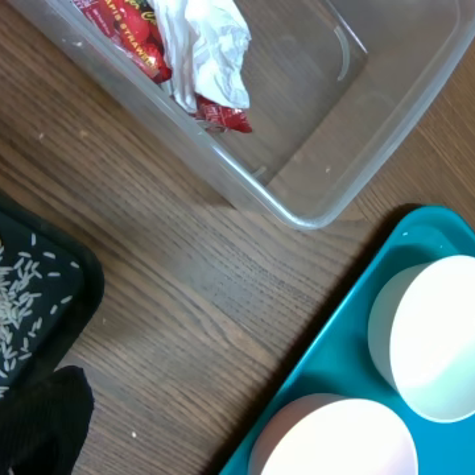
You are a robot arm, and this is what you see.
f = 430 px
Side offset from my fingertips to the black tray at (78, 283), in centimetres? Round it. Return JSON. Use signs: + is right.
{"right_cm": -12}
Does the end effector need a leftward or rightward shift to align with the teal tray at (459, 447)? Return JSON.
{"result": "right"}
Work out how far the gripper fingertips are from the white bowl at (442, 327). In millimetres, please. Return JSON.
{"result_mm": 278}
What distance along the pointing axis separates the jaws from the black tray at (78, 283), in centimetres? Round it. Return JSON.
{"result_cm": 13}
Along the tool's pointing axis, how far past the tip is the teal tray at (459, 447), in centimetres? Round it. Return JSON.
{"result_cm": 19}
